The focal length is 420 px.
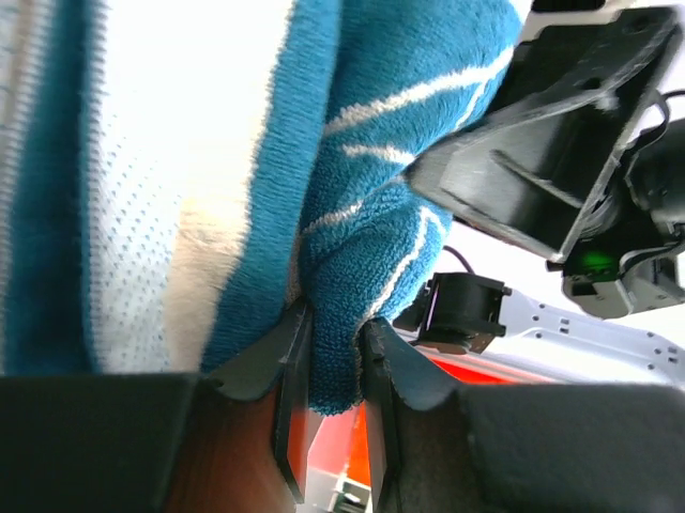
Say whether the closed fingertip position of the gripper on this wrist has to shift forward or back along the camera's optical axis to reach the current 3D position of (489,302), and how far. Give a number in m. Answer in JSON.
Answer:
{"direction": "forward", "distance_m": 0.305}

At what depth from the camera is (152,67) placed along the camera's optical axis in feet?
0.315

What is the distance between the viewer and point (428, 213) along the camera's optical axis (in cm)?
14.5

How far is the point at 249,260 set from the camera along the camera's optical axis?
125mm

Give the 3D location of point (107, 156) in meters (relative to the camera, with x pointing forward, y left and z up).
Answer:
(0.094, 0.054, 0.024)

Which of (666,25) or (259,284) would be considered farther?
(666,25)

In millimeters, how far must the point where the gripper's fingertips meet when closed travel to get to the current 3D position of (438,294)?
348

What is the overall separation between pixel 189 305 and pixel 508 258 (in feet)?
2.252

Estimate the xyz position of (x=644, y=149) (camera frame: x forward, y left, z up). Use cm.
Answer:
(22.2, -16.2, 6.0)

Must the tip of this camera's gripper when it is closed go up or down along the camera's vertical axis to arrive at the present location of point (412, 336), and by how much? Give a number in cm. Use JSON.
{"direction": "down", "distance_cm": 7.0}

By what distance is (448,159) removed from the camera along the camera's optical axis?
0.447 feet

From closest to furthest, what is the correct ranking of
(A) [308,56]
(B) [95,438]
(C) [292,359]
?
(B) [95,438] → (C) [292,359] → (A) [308,56]

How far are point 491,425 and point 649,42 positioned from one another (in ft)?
0.592

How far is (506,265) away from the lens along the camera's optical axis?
0.725 m

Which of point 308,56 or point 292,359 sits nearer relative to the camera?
point 292,359

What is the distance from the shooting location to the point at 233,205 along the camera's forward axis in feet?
0.394

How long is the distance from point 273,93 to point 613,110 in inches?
5.17

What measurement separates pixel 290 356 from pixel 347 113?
3.14 inches

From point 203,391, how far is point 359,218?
10.1cm

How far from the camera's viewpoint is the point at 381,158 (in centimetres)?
13.3

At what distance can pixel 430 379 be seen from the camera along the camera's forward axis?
8.0 cm

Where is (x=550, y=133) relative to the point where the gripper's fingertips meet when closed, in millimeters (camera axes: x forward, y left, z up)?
(10, -81, 68)

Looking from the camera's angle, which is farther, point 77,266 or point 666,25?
point 666,25

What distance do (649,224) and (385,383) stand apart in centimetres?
26.0

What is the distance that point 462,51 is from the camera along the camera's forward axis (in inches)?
5.16

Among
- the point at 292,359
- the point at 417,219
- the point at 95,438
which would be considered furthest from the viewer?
the point at 417,219

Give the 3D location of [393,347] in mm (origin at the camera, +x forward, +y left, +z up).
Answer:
(99, -12, -21)
